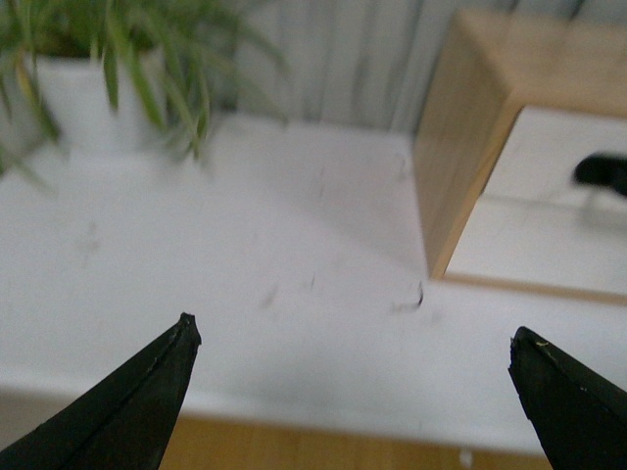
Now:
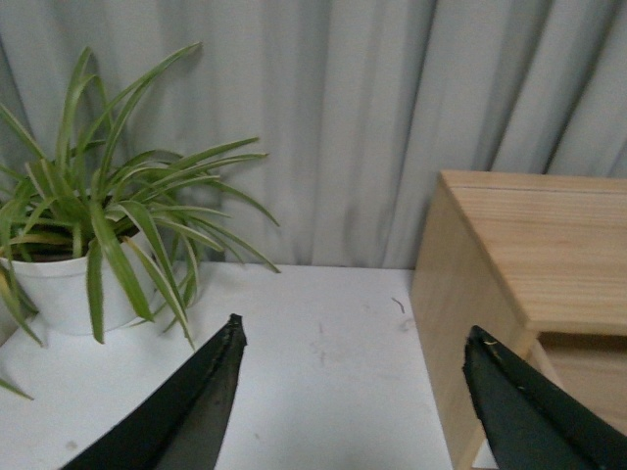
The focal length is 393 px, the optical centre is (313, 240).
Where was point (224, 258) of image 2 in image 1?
[236, 108]
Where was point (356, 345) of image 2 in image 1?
[354, 184]
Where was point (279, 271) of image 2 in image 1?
[288, 123]
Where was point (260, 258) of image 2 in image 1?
[270, 108]
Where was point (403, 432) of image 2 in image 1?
[387, 247]
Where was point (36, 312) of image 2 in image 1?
[59, 132]
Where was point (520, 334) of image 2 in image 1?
[499, 108]
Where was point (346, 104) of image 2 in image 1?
out of view
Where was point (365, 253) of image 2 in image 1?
[374, 112]
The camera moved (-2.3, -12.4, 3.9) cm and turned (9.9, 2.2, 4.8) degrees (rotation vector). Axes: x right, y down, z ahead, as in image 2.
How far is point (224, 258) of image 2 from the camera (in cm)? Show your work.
Same point in image 1: (236, 108)
Lens distortion: small
Corrected for the turn = (236, 108) rotated by (-9.9, -2.2, -4.8) degrees = (216, 186)
Parallax in y = 186 - 258 = -72 px
Pixels from centre = 186 - 240 = -54 px
Depth = (focal length × move down - pixels from centre × move ahead) / parallax = (393 × (-12.4) - (-54) × 3.9) / (-72) = (-4873.2 - (-210.6)) / (-72) = -4662.6 / (-72) = 64.8 cm
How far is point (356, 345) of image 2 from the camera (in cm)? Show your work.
Same point in image 1: (354, 184)
Lens distortion: small
Corrected for the turn = (354, 184) rotated by (-9.9, -2.2, -4.8) degrees = (337, 250)
Parallax in y = 250 - 345 = -95 px
Pixels from centre = 250 - 240 = 10 px
Depth = (focal length × move down - pixels from centre × move ahead) / parallax = (393 × (-12.4) - 10 × 3.9) / (-95) = (-4873.2 - 39) / (-95) = -4912.2 / (-95) = 51.7 cm
